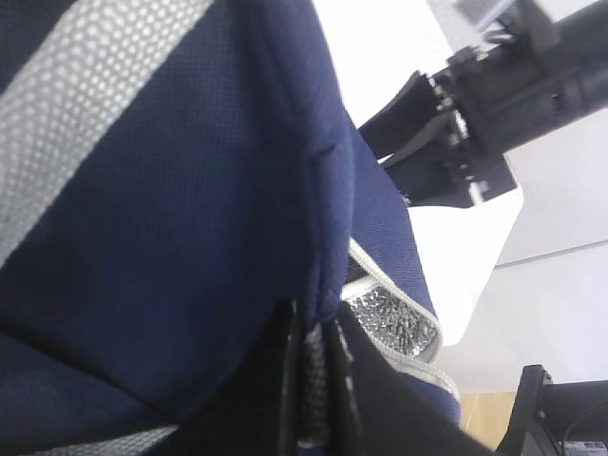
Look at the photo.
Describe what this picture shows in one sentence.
A close-up view of dark navy fabric with pale grey bands lies in front of a white surface, with a blurry black mechanical device at the upper right.

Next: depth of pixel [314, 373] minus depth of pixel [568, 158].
-27.8 inches

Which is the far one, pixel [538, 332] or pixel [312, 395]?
pixel [538, 332]

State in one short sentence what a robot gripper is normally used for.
It is used for grasping and holding objects.

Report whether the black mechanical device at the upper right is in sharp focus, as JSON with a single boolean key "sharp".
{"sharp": false}

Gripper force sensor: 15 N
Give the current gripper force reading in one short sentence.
The gripper force sensor reads 15 N.

